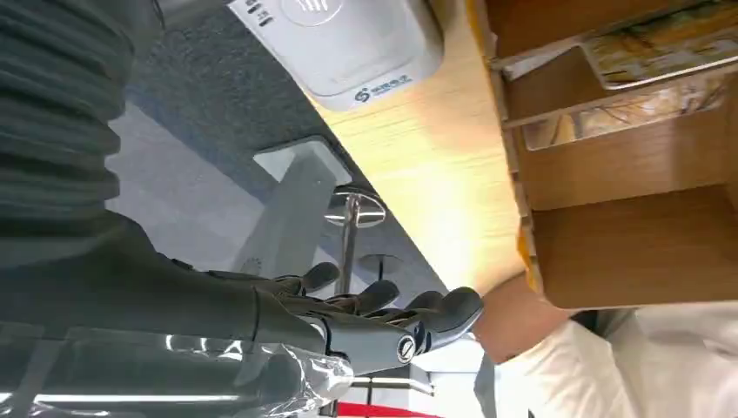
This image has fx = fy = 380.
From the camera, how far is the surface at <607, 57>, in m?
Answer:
0.113 m
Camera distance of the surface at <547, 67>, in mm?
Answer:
170 mm
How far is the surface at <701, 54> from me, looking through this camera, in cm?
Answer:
9.3 cm
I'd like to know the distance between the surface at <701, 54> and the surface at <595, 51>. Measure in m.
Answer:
0.033 m
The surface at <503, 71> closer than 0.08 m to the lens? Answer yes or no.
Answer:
No
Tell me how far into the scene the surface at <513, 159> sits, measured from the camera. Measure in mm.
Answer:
172 mm
